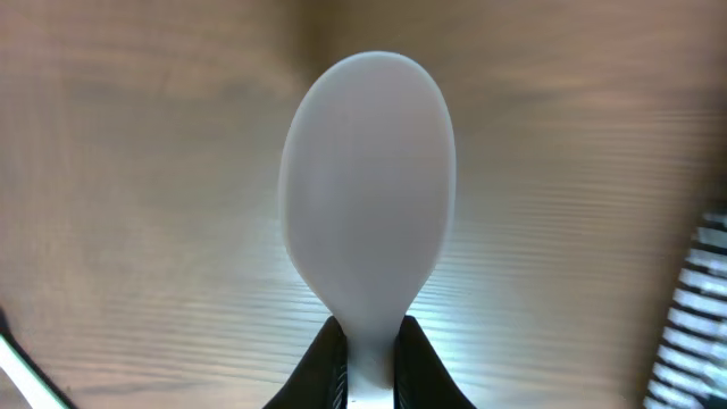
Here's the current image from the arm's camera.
pixel x=241, y=175 observed depth	192 mm.
distance camera to pixel x=570, y=41	175 mm.
pixel x=568, y=382 depth (from camera)	238 mm.
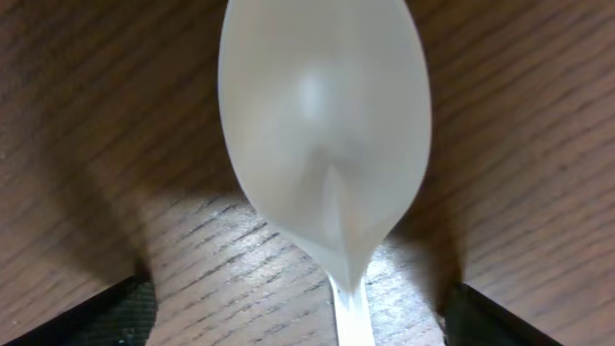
pixel x=503, y=66 observed depth	74 mm.
distance camera to pixel x=271, y=296	95 mm.
pixel x=289, y=129 depth (from camera)	70 mm.
